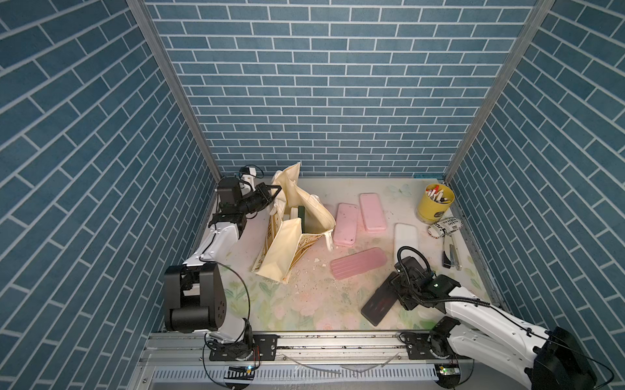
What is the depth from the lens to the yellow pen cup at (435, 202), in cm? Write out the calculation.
Actual size: about 17.1 cm
Opposite edges: (427, 221), (443, 184)
Size in the image = sqrt((443 - 427)^2 + (221 - 184)^2) = 40 px
Focal length: about 240 px
Depth = focal length * actual size / size in the image = 240 * 17.1 / 40 = 102.6 cm
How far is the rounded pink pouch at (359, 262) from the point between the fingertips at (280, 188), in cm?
42.4
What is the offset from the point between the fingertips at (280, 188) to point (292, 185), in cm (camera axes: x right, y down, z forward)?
4.2, -0.8, -1.0
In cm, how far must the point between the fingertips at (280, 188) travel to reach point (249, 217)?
15.3
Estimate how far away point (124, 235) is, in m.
0.676
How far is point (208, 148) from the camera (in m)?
1.116
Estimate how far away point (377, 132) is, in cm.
106.6
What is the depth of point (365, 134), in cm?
107.0
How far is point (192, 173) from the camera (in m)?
1.037
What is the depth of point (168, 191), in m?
0.866
